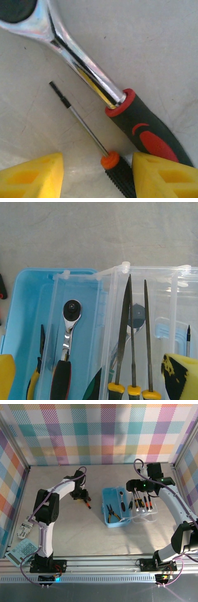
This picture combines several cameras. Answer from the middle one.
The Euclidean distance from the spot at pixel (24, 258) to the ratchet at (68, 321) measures 23 cm.
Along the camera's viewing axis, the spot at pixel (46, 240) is 36 cm out.
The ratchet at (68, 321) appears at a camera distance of 21 cm.
